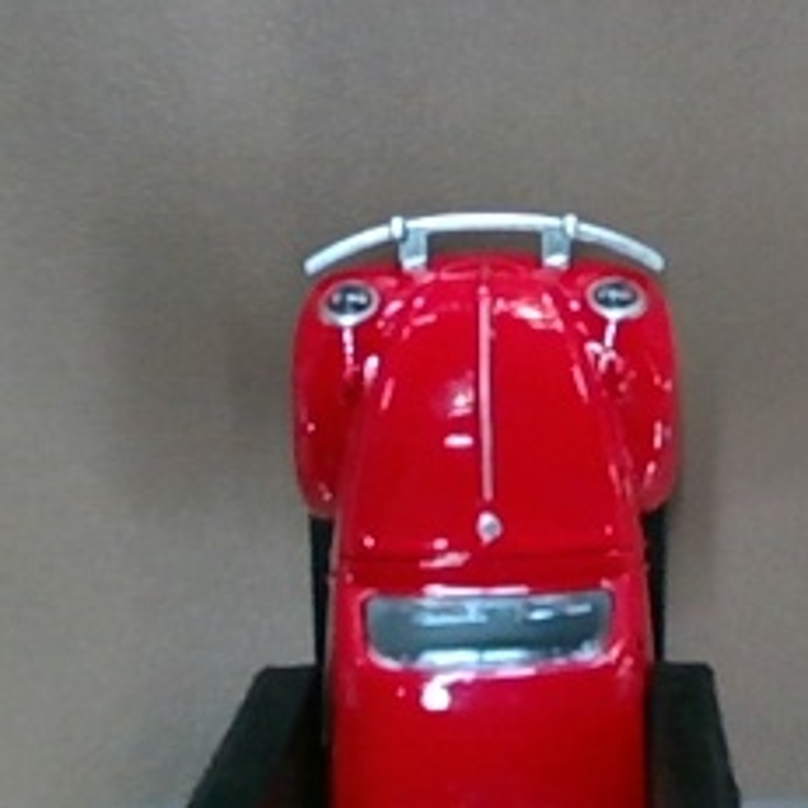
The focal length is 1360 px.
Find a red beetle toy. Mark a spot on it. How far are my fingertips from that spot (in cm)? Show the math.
Where the fingertips would meet: pixel (485, 741), depth: about 16.4 cm
Red beetle toy: pixel (484, 390), depth: about 14.9 cm
Ahead = object depth - fingertip depth = 14.9 - 16.4 = -1.5 cm
Right of the fingertips: about 0.1 cm
Down from the fingertips: about -4.5 cm
Straight-line distance = sqrt(ahead^2 + right^2 + down^2) = sqrt((-1.5)^2 + 0.1^2 + (-4.5)^2) = 4.7 cm
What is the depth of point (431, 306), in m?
0.153
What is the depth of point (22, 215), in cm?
16.9
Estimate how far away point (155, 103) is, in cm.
16.9
